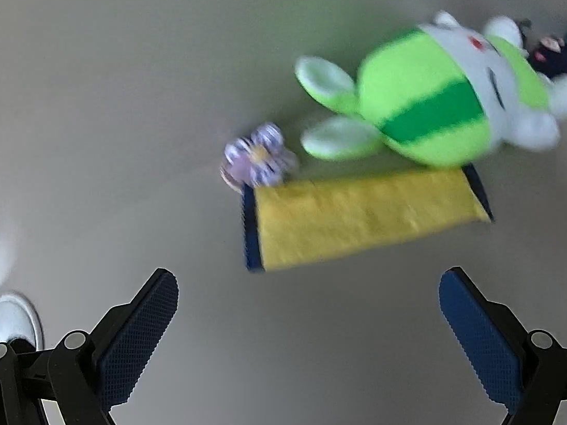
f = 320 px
Find the true width of the small purple flower trinket at x=259, y=161.
approx. 41 mm

Compute the depth of the yellow wrapper at x=365, y=217 in camera coordinates.
approx. 168 mm

Find the depth of the small purple flower trinket at x=259, y=161.
approx. 183 mm

